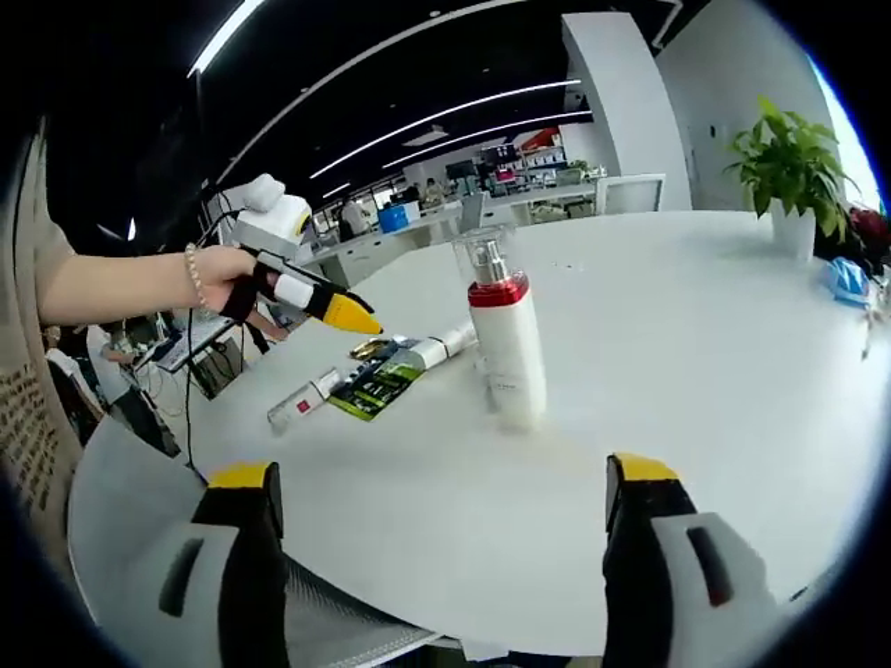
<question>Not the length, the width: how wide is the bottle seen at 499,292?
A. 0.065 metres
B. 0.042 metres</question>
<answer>B</answer>
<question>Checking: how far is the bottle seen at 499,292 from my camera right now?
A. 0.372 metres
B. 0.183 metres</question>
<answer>B</answer>
